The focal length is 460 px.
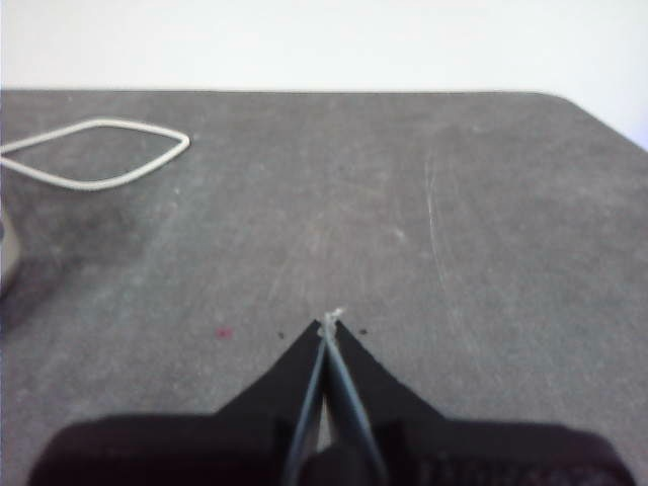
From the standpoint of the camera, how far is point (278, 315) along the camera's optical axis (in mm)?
304

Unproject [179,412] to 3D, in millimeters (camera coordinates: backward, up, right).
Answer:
(-241, -90, -80)

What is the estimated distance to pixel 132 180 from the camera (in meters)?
0.46

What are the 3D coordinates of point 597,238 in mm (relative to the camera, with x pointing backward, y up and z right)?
(-390, 3, 226)

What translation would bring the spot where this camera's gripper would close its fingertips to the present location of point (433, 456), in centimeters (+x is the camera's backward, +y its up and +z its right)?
(8.0, 0.1, 1.2)

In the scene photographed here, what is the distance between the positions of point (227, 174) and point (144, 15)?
0.35 metres

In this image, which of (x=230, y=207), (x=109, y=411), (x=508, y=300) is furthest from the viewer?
(x=230, y=207)

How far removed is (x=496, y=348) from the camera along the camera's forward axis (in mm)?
284

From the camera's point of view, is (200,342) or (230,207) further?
(230,207)

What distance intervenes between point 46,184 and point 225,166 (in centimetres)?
17.1

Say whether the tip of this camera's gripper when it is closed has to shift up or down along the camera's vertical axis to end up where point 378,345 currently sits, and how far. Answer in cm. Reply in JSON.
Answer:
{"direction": "down", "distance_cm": 3.9}

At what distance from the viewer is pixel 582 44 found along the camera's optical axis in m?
0.70

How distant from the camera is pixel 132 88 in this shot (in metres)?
0.71

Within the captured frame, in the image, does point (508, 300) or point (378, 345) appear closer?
point (378, 345)

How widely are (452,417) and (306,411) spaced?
0.18 metres

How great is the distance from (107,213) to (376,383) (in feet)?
1.24

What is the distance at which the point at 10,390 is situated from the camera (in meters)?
0.25

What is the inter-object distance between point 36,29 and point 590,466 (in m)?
0.83

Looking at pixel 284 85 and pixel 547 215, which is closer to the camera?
pixel 547 215

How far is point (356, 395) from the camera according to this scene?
0.09 m

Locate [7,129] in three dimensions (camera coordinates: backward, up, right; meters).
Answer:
(-0.561, 0.138, -0.399)

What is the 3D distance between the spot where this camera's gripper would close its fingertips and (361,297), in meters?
0.19

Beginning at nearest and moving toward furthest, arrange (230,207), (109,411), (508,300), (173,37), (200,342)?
(109,411)
(200,342)
(508,300)
(230,207)
(173,37)

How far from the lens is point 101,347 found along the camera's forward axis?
27.6cm

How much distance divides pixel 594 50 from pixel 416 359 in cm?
67.0

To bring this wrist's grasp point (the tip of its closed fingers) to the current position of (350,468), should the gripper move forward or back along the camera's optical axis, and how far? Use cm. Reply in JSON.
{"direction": "back", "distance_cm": 5.6}

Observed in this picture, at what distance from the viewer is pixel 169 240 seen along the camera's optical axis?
0.37 metres
